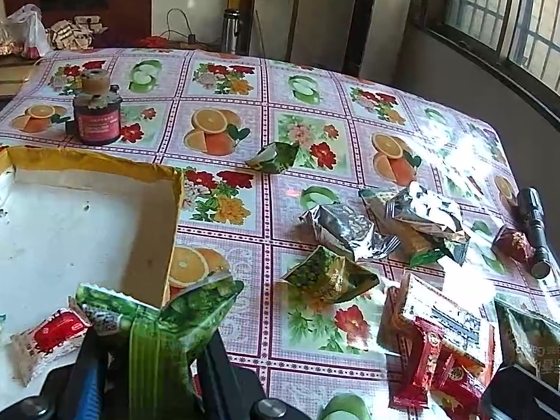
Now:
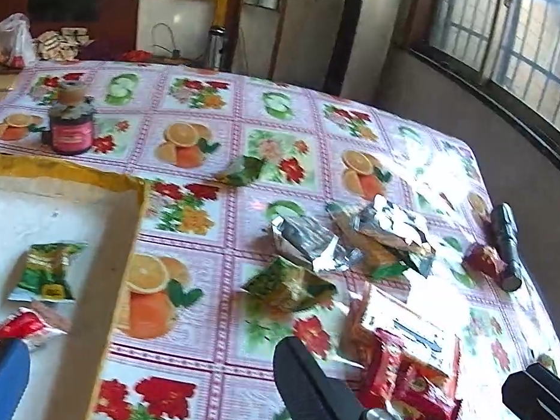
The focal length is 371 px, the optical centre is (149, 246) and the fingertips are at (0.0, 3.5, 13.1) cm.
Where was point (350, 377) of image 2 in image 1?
[391, 368]
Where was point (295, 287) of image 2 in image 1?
[337, 278]
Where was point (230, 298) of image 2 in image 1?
[271, 290]
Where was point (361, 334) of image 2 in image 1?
[402, 324]
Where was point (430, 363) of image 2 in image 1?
[468, 352]
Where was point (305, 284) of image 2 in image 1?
[346, 274]
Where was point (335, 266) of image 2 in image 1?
[373, 255]
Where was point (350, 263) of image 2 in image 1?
[388, 251]
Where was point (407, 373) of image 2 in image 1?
[446, 362]
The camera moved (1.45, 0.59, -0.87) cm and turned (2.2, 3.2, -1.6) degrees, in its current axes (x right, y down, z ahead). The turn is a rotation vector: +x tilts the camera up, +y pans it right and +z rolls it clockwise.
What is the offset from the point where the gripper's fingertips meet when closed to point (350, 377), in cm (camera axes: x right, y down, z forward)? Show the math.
In image 1: (391, 368)
Lens distortion: too large to triangulate
Depth ~ 24.1 cm
Right of the camera ~ 15.3 cm
Down from the camera ~ 10.0 cm
Offset = (right, down, depth) - fingertips = (15.3, 10.0, 24.1) - (0.0, 3.5, 13.1) = (15.3, 6.5, 11.0) cm
Is that point where the fingertips would close? no
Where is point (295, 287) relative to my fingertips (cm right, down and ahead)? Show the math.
In image 1: (337, 278)
Lens distortion: too large to triangulate
Depth ~ 26.6 cm
Right of the camera ~ 11.1 cm
Down from the camera ~ 3.2 cm
Offset = (right, down, depth) - fingertips = (11.1, 3.2, 26.6) - (0.0, 3.5, 13.1) = (11.1, -0.3, 13.5) cm
Is that point where the fingertips would close? no
